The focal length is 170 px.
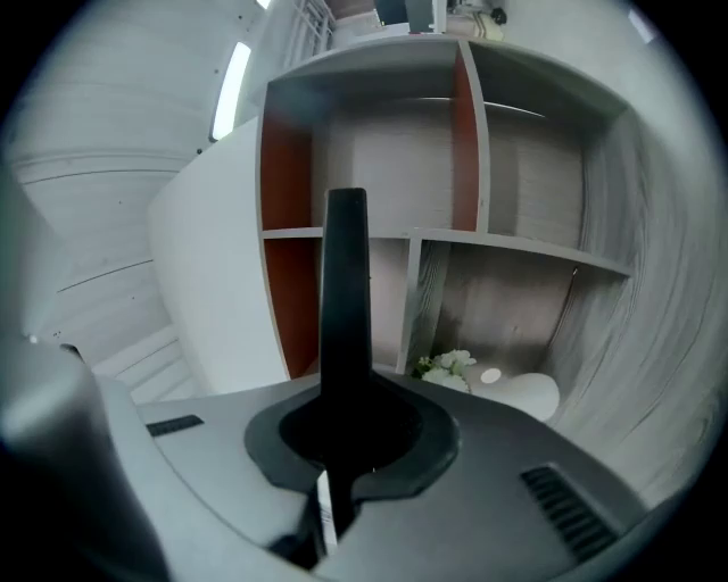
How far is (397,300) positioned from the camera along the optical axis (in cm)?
33.7

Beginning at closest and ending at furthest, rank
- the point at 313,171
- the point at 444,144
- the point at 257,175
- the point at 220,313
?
1. the point at 257,175
2. the point at 444,144
3. the point at 313,171
4. the point at 220,313

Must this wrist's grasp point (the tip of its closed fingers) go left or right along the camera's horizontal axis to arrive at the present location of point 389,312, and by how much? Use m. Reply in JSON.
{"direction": "right", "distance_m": 0.062}

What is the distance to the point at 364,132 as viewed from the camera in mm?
251

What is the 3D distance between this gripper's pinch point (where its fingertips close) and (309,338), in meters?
0.30

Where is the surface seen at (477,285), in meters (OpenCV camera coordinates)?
(0.209, -0.002, 0.281)

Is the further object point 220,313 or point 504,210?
point 220,313

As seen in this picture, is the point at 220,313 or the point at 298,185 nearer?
the point at 298,185

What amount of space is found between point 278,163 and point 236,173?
0.30m

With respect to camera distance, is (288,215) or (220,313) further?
(220,313)

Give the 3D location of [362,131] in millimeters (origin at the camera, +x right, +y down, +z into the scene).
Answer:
(-1, -286, 251)

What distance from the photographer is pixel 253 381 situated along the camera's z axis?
0.66m

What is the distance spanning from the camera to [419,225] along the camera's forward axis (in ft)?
0.91

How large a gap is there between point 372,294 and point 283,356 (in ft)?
0.69

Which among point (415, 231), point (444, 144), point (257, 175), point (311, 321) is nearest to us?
point (415, 231)

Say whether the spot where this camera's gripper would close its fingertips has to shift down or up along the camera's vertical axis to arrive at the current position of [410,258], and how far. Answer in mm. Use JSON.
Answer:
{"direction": "up", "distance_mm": 82}

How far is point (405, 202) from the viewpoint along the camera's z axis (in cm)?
27.4

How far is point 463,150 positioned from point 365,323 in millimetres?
266

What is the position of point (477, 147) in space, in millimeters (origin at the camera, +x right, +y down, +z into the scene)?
(116, -142, 126)

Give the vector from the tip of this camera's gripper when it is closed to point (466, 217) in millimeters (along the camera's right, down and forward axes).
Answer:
(138, -140, 81)

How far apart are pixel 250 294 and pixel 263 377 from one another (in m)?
0.39

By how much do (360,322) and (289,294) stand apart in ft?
0.82

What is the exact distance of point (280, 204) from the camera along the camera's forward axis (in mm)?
242

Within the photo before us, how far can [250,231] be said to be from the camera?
0.40 meters

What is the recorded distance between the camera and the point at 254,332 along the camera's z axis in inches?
20.74

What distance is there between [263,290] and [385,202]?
15.59 inches

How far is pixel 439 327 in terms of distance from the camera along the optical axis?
32.4 cm
